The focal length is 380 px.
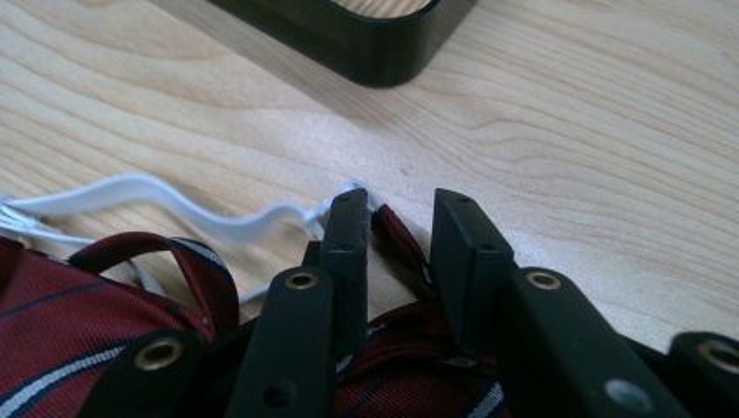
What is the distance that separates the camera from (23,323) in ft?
0.27

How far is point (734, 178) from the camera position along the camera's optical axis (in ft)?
0.40

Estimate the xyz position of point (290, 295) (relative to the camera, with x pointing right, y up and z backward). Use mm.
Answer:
(-14, -15, -65)

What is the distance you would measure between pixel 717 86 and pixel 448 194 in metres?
0.12

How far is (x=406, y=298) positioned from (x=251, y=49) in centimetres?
10.8

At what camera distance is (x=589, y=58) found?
13.9cm

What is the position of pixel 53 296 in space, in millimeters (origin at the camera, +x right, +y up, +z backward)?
(-72, -20, -86)

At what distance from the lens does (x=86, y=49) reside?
142 millimetres

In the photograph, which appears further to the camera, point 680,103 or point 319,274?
point 680,103

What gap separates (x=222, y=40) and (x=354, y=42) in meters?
0.06

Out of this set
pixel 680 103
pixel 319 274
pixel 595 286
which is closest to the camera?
pixel 319 274

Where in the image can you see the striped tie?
[60,321]

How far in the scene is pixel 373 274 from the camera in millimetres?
102

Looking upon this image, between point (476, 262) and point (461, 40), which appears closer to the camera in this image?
point (476, 262)

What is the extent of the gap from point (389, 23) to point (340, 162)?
0.04 meters

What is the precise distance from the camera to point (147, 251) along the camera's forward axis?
0.10m

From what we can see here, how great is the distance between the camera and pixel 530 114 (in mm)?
130

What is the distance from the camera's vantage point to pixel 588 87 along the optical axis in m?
0.13
